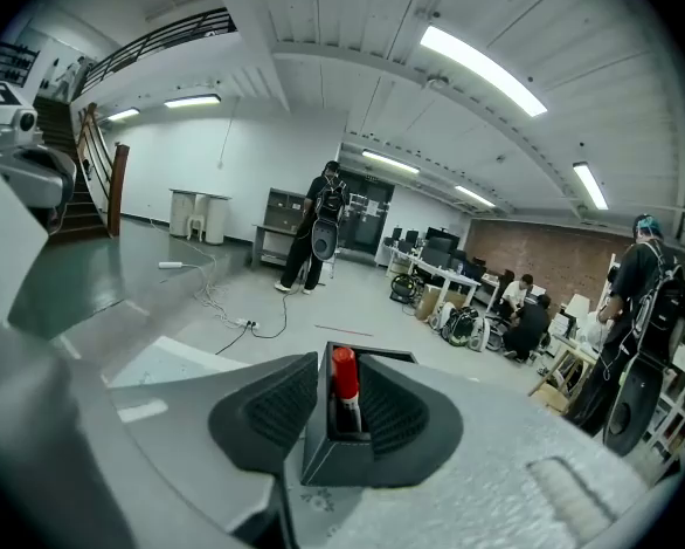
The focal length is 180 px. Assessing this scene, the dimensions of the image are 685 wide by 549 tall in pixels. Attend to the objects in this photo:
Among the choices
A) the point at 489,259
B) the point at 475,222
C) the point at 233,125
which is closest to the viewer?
the point at 233,125

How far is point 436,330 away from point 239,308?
92.91 inches

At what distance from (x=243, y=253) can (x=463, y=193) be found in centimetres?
514.8

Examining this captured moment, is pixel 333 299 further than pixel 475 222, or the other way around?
pixel 475 222

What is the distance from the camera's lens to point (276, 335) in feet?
4.56

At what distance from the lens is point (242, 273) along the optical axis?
2321 millimetres

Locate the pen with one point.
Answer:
(345, 378)

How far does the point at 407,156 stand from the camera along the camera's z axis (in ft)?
10.08

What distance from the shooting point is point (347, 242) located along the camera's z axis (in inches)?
189.37

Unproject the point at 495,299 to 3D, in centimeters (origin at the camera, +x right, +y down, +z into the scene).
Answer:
(355.1, 59.5, 339.3)

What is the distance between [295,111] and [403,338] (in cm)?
362.6

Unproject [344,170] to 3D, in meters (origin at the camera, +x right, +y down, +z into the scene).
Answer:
(0.059, -2.739, 4.235)

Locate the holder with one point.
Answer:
(334, 451)

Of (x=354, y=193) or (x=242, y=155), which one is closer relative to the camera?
(x=242, y=155)

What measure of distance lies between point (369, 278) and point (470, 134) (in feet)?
10.55

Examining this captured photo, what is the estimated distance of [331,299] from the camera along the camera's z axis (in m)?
2.37

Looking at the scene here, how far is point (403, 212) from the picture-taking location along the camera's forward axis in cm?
458.2

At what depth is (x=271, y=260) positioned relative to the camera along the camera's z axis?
2.79 meters

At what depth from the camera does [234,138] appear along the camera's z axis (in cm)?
219.5
